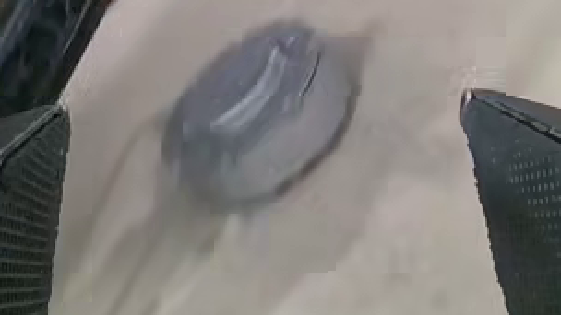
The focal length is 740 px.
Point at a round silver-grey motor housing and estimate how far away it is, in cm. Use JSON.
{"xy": [261, 109], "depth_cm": 32.0}
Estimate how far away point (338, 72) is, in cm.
33.6
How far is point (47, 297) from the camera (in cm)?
9.2
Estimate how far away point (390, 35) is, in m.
0.338
